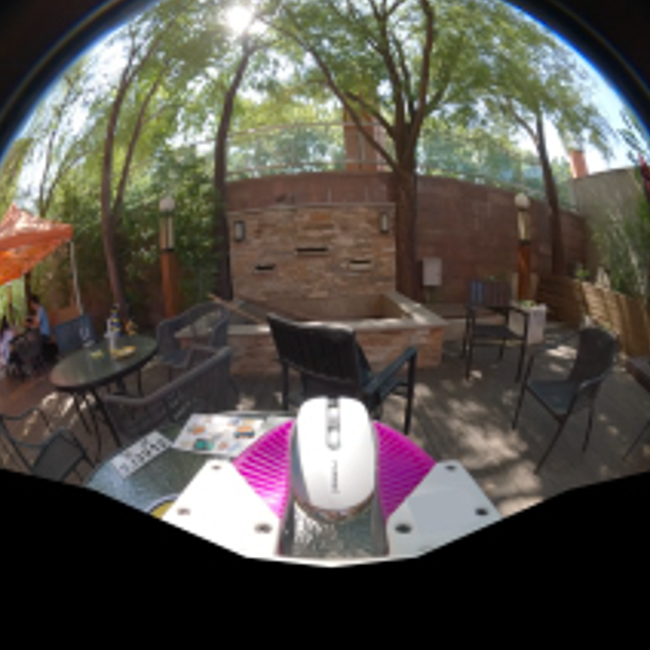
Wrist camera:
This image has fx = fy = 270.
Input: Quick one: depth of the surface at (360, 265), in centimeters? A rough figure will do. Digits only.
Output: 408
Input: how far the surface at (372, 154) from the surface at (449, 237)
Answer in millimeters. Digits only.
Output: 1947
